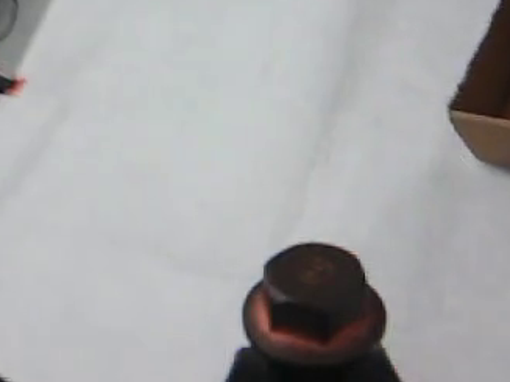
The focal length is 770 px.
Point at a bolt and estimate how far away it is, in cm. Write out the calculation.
Position in the image: (314, 282)
Edges: (263, 277), (364, 303)
Apparent span = sqrt((364 - 263)^2 + (303 - 277)^2) = 104 px
True span: about 1.3 cm
Distance from the camera = focal length * true span / apparent span = 770 * 1.3 / 104 = 9.6 cm
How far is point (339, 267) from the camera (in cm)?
9.9
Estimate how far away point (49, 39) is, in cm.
72.0
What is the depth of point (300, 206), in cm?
48.5
